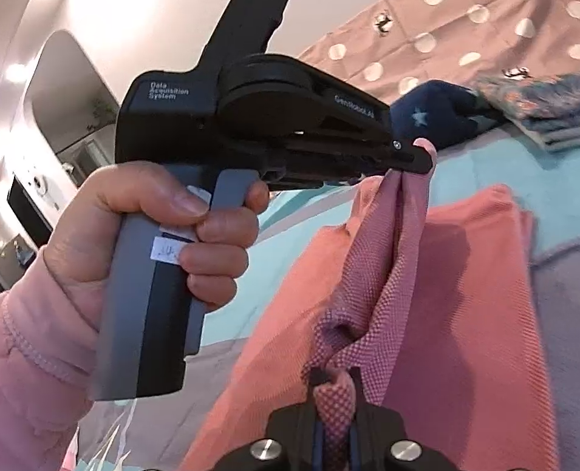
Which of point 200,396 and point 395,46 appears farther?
point 395,46

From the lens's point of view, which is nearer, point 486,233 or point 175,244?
point 175,244

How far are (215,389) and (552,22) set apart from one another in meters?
1.148

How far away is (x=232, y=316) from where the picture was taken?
1.366ft

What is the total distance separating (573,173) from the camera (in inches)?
9.59

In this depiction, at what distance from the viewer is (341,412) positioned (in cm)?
9.2

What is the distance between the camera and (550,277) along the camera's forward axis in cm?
17.6

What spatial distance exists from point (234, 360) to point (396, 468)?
0.276 meters

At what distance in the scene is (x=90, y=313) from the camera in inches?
5.80

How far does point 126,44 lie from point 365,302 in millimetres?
2207

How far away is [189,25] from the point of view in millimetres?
1584

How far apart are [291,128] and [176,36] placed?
1877 mm

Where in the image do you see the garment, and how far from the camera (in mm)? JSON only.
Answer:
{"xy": [477, 286], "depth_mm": 191}

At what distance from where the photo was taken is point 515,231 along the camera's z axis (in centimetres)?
21.6

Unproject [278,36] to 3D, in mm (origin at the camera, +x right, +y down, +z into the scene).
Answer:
(-68, -831, 1401)

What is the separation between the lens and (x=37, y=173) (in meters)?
2.857

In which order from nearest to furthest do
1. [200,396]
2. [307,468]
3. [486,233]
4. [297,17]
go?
[307,468], [486,233], [200,396], [297,17]

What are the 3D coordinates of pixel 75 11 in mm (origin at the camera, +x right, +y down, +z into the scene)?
(-1402, -1467, 1772)
